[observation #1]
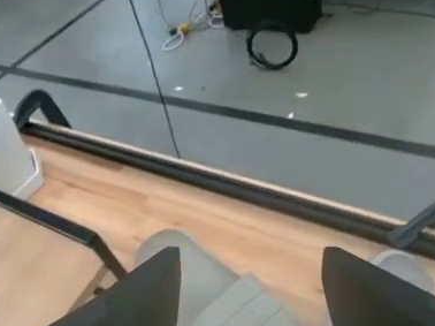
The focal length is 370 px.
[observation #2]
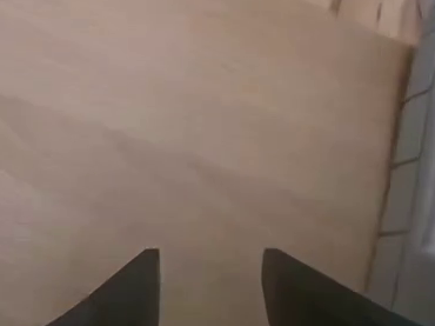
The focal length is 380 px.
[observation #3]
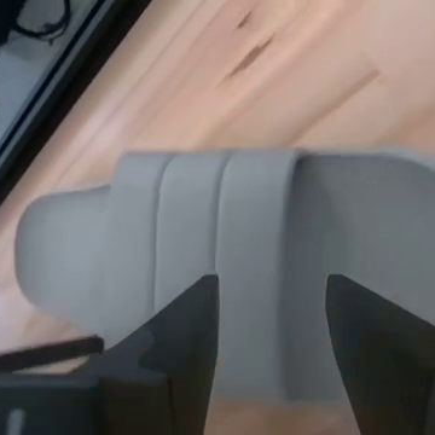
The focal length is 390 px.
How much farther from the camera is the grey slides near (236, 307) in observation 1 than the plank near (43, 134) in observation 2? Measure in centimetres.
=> 23.6 cm
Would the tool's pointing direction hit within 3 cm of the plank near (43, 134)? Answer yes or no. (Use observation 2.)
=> no
